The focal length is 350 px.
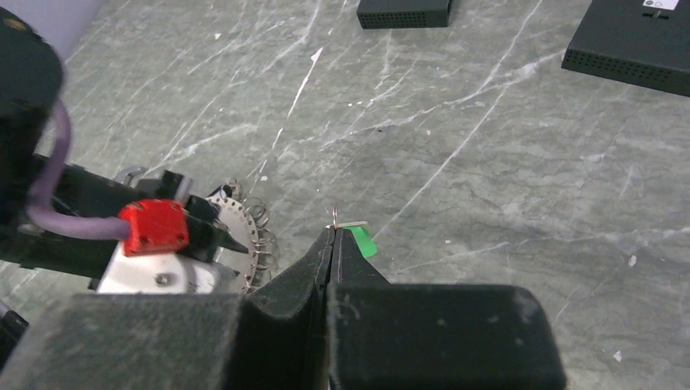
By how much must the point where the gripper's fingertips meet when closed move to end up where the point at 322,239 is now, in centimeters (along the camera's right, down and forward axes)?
(-0.5, -0.2, -1.9)

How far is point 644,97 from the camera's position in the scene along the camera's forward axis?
0.945 ft

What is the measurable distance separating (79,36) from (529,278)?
2.697 ft

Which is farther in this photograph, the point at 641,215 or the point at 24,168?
the point at 641,215

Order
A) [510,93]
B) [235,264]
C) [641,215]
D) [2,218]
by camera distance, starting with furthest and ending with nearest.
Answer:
[235,264] > [510,93] > [641,215] > [2,218]

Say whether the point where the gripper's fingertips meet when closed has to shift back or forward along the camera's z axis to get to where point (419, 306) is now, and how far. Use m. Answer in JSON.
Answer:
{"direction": "back", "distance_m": 0.117}

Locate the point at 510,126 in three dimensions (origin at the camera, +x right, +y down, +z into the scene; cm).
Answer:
(14.3, -6.0, 31.5)

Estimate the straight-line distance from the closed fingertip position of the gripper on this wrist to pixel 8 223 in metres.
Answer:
0.15

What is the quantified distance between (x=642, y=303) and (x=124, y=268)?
310 mm

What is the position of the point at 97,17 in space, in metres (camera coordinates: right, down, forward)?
(-0.462, -0.321, 0.635)

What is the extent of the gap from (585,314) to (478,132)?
6.61 inches

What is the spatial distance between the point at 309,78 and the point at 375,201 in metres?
0.18

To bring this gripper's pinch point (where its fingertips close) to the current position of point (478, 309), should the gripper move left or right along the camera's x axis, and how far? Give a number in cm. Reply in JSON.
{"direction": "right", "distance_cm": 1.7}

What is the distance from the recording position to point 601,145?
285 millimetres

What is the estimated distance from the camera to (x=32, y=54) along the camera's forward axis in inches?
5.13

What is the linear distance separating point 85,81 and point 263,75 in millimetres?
350

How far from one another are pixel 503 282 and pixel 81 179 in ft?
0.94

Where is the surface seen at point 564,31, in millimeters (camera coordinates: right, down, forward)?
(203, -154, 332)

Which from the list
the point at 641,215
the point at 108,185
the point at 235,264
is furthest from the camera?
the point at 235,264

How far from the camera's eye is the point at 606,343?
0.24 metres

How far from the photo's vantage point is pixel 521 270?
270 millimetres

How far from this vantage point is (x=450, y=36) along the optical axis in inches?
14.64

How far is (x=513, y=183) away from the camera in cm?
29.7

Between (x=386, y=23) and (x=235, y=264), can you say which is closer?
(x=235, y=264)

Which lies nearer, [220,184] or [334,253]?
[334,253]

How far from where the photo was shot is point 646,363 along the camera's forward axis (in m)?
0.23

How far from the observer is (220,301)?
33 mm
